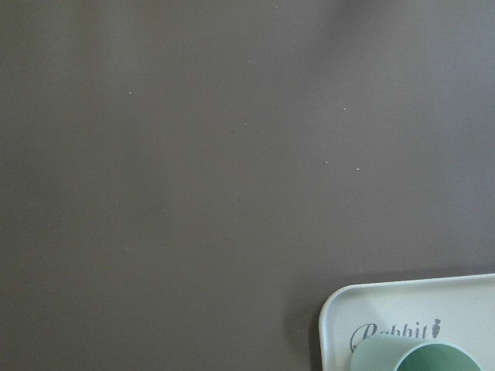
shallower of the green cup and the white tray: green cup
